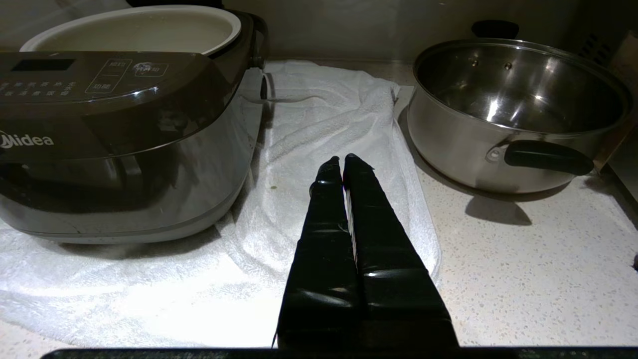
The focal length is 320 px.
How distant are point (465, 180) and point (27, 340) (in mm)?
481

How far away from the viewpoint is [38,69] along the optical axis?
9.39 inches

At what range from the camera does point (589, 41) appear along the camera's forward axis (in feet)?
1.504

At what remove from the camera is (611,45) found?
0.419m

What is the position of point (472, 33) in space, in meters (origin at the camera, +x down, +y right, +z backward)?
(-0.261, 0.264, -0.555)

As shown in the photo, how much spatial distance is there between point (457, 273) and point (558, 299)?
3.80 inches

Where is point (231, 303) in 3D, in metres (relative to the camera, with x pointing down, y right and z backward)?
(0.115, -0.085, -0.309)

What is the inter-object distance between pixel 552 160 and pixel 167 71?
1.093 ft

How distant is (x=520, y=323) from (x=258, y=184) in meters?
0.318

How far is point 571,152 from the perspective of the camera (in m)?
0.289

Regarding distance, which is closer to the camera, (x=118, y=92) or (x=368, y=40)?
(x=118, y=92)

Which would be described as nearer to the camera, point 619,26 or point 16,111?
point 16,111

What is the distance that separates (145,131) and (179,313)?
0.575ft

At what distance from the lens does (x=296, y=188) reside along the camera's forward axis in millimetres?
412

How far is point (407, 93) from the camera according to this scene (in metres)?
0.543

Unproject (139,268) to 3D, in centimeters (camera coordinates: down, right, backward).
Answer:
(8.9, -19.0, -33.6)

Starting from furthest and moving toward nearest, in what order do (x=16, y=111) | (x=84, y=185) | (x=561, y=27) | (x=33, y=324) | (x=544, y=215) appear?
(x=561, y=27), (x=544, y=215), (x=33, y=324), (x=84, y=185), (x=16, y=111)

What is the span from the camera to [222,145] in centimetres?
28.9

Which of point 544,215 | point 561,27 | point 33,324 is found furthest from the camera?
point 561,27

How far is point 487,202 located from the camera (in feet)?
1.316

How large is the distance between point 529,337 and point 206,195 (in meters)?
0.324

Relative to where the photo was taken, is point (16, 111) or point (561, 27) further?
point (561, 27)

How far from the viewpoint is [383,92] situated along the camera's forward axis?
51.8cm
